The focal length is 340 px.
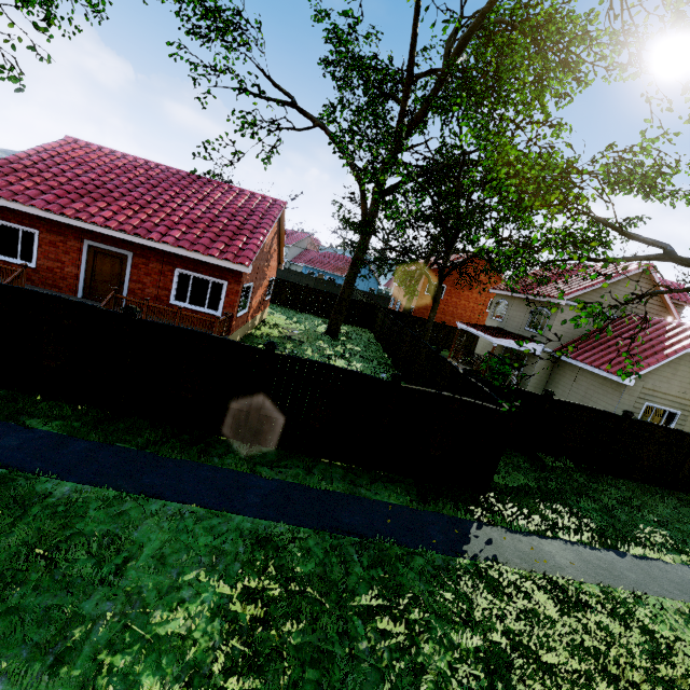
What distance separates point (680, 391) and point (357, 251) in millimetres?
18401

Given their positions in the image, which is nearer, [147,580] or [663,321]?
[147,580]

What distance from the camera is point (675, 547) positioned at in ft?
30.5

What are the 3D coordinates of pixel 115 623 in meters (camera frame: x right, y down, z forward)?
(-2.76, 3.36, 4.16)

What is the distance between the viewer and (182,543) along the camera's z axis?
17.6ft

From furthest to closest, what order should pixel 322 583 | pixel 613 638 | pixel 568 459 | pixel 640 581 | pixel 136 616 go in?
pixel 568 459
pixel 640 581
pixel 613 638
pixel 322 583
pixel 136 616

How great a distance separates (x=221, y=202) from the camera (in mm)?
15578

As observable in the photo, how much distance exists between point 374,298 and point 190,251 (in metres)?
43.0

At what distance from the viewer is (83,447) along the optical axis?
677cm

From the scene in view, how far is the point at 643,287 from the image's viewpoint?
20422 mm

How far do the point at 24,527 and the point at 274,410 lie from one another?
451 centimetres

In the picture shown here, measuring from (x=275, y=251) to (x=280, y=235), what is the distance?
38.8 inches

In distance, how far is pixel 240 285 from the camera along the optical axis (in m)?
13.8

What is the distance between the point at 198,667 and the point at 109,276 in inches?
535

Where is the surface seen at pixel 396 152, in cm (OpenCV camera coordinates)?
(281, -1057, 1895)

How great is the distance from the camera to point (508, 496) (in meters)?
9.22

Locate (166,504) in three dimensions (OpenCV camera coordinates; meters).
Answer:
(-3.11, 2.77, 6.01)

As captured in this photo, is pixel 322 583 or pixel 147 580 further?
pixel 322 583

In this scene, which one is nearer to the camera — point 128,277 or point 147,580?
point 147,580

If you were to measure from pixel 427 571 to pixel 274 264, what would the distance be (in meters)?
18.6

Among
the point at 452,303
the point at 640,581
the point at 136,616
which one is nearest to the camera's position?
the point at 136,616

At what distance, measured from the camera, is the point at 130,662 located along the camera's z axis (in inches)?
151

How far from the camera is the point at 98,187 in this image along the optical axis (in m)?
14.0
